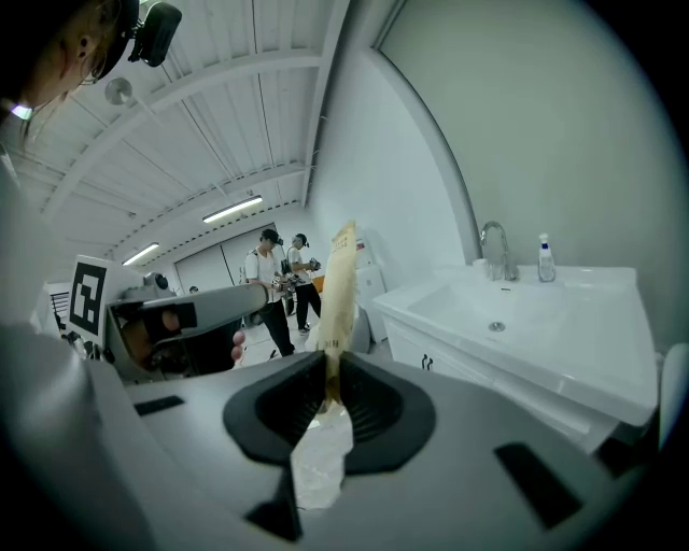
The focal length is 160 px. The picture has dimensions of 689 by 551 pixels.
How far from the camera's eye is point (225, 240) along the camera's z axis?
3.606 meters

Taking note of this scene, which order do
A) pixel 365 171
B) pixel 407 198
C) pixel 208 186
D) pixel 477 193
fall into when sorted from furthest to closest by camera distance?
pixel 208 186, pixel 365 171, pixel 407 198, pixel 477 193

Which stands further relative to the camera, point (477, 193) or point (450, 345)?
point (477, 193)

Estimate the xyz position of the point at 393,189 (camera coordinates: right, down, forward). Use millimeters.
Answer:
(380, -609, 1069)

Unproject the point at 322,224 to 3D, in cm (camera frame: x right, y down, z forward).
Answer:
(-38.3, -103.0, 326.9)

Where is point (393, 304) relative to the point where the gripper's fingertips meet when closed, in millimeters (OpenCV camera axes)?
(248, 85, 611)

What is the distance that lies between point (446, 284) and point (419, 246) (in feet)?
1.279

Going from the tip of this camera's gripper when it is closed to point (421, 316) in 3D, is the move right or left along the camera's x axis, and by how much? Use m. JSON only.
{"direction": "right", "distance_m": 0.282}

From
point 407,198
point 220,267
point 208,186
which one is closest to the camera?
point 407,198

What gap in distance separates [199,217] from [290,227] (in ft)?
6.918

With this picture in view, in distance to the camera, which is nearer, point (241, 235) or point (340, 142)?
point (340, 142)

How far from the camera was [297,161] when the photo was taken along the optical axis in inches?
93.69

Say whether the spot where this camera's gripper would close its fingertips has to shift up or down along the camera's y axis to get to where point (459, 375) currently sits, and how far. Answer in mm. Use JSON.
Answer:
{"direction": "down", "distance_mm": 268}

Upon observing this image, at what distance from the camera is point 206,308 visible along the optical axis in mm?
100

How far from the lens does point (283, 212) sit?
3919mm

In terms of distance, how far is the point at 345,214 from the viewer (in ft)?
6.702

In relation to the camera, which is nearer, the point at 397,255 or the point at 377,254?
the point at 397,255

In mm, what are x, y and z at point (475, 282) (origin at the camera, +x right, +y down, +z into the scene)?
(614, 39, 619)

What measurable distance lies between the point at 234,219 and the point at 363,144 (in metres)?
3.695

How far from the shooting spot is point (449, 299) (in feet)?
2.314

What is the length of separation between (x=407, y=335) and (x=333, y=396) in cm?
65.0

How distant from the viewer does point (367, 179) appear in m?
1.303

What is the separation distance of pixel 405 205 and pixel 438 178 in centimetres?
32.9

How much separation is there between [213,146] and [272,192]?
179.6 cm

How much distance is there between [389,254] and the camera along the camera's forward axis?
4.696 feet

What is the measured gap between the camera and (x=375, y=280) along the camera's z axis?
5.322 ft

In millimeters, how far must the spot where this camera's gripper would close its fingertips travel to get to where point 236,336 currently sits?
104
